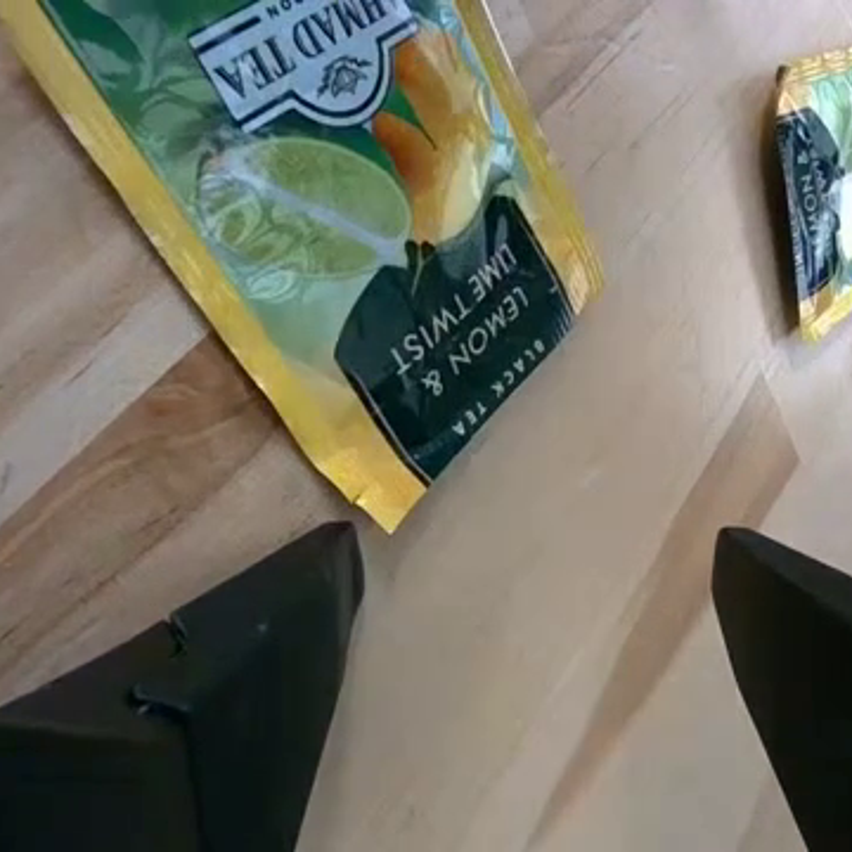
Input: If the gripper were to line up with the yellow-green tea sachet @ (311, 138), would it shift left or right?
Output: left
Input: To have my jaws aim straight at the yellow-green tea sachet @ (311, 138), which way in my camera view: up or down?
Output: up
